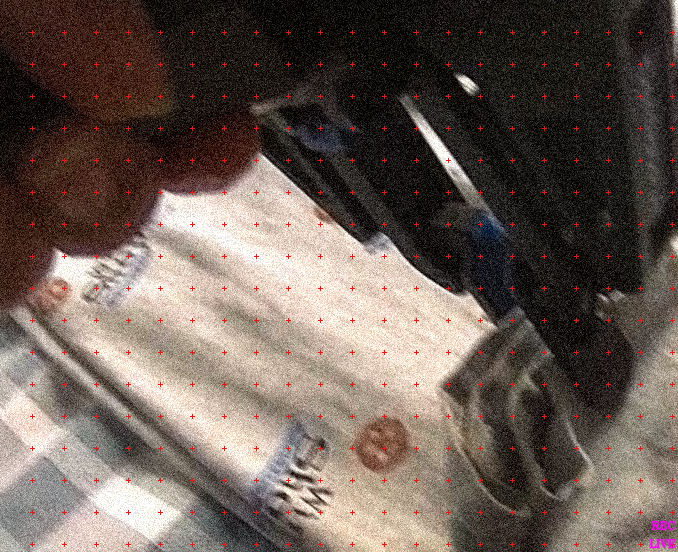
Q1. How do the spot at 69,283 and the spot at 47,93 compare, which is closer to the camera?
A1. The spot at 47,93.

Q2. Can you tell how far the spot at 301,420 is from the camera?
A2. 0.237 meters.

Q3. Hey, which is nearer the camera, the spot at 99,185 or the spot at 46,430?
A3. The spot at 99,185.

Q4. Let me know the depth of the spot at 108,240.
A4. 0.118 meters.

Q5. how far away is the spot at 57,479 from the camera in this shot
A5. 0.238 meters.

